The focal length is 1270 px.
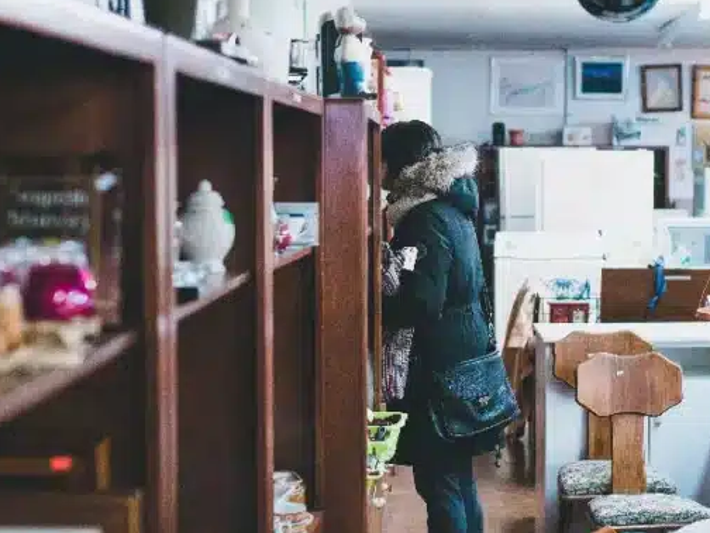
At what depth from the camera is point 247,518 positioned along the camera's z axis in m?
2.15

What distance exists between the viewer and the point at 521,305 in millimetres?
7599

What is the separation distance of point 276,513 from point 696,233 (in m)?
6.88

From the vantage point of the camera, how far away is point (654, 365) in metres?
4.58

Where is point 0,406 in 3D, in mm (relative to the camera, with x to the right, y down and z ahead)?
(-286, 114, 1046)

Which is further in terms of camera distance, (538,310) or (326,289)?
(538,310)

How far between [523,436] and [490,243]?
3.55 meters

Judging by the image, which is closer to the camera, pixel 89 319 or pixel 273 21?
pixel 89 319

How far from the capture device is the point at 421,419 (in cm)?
426

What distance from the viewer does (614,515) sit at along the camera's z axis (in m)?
4.27

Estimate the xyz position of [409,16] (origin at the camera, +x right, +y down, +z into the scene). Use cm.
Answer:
(39, -177, 907)

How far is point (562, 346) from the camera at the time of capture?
4849 mm

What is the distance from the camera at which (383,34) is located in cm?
1040

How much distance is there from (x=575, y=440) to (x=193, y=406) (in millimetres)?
3048

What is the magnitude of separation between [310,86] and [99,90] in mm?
4079

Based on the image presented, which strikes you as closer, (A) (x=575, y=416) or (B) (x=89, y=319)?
(B) (x=89, y=319)

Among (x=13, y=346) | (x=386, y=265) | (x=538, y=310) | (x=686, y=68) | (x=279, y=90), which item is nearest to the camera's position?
(x=13, y=346)

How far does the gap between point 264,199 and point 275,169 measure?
0.98 meters

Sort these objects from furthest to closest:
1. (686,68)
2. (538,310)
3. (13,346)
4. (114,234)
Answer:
(686,68), (538,310), (114,234), (13,346)

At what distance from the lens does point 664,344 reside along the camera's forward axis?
507 centimetres

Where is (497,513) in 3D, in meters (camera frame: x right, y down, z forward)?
(0.70, 1.21, 6.16)

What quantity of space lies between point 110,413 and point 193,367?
61 cm

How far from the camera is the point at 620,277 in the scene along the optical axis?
7299 millimetres
